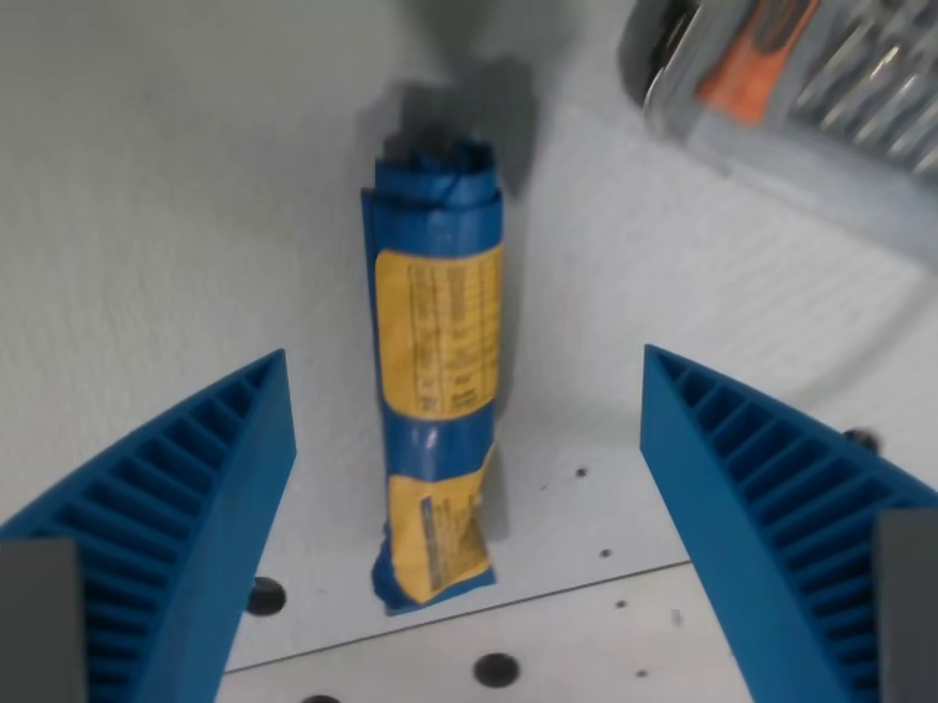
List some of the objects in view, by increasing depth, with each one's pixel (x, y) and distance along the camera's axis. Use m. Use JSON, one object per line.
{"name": "silver metal drill bit", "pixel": [859, 32], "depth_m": 0.219}
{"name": "blue yellow rolled packet", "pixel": [433, 224], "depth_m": 0.223}
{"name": "orange black tool", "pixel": [740, 87], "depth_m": 0.224}
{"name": "silver metal drill bit", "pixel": [872, 81], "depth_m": 0.225}
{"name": "silver metal drill bit", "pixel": [912, 87], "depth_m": 0.226}
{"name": "clear plastic tool case", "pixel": [830, 107], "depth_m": 0.228}

